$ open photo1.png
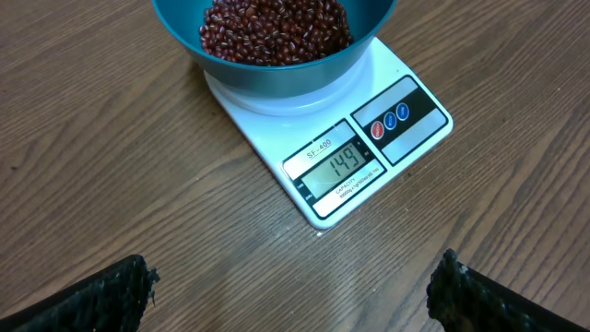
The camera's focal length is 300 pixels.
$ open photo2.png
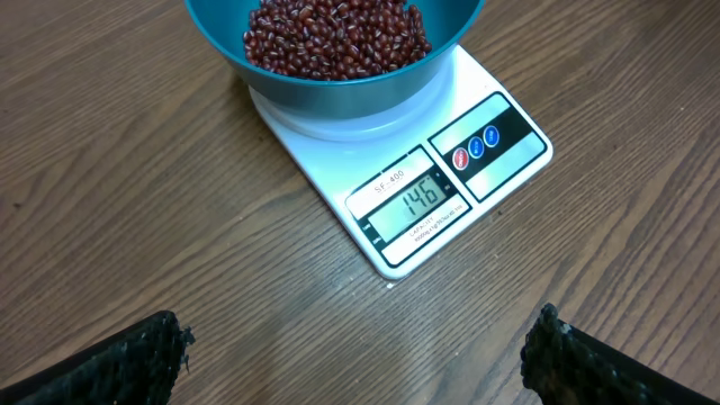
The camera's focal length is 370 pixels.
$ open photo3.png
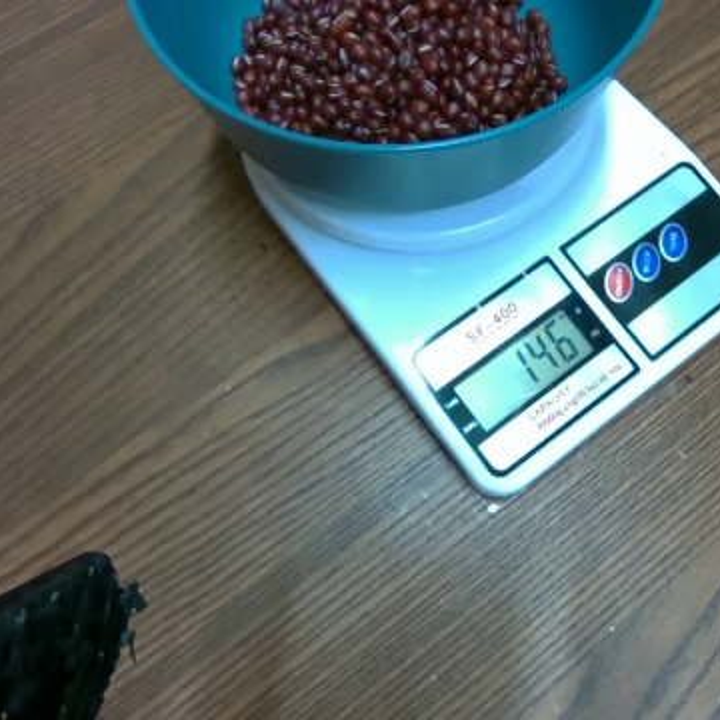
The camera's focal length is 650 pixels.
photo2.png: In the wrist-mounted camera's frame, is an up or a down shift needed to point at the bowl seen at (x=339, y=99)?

up

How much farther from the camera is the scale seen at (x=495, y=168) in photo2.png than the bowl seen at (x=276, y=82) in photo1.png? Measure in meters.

0.060 metres

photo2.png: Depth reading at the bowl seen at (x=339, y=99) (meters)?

0.186 metres

